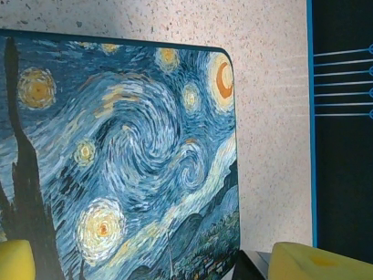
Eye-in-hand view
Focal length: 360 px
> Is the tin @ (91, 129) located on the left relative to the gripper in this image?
yes
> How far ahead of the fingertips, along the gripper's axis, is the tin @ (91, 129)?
roughly 3.9 centimetres
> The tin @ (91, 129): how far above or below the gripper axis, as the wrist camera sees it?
1.8 centimetres up
